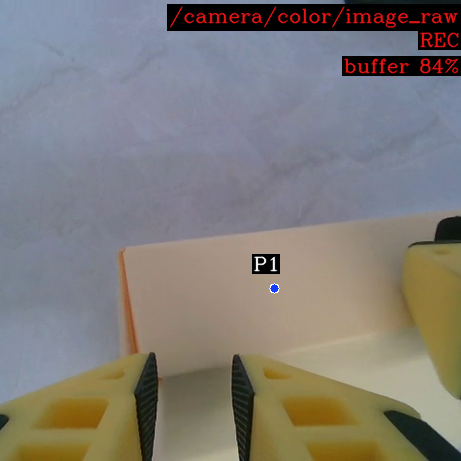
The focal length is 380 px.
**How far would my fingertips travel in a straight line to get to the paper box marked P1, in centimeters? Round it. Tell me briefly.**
roughly 4 centimetres

